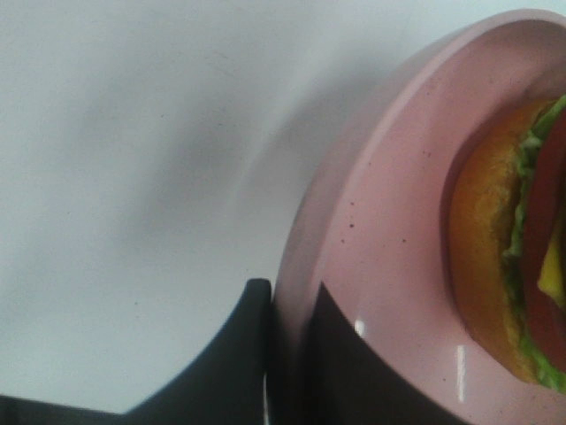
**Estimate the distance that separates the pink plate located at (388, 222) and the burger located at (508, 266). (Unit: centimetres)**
3.8 cm

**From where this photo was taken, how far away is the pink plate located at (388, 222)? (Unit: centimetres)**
13.9 cm

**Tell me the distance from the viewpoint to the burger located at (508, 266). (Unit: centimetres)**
13.7 cm

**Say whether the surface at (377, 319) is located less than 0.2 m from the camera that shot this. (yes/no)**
yes

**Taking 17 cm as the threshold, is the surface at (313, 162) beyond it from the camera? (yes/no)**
yes

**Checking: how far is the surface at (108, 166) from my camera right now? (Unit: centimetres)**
17.8 cm

